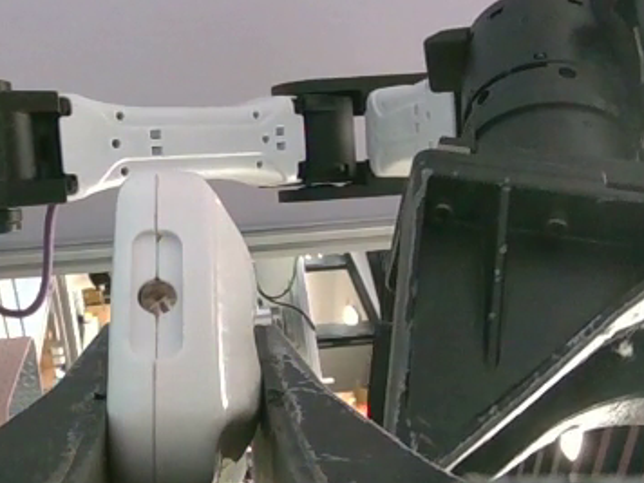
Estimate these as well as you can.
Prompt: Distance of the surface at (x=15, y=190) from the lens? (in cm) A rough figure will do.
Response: 42 cm

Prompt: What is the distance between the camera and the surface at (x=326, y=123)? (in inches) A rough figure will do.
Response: 23 in

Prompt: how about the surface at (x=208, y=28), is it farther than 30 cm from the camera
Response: Yes

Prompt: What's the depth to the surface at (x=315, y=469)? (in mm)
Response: 79 mm

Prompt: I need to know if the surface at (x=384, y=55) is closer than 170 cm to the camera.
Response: Yes

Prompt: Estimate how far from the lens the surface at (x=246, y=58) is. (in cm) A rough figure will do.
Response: 77 cm

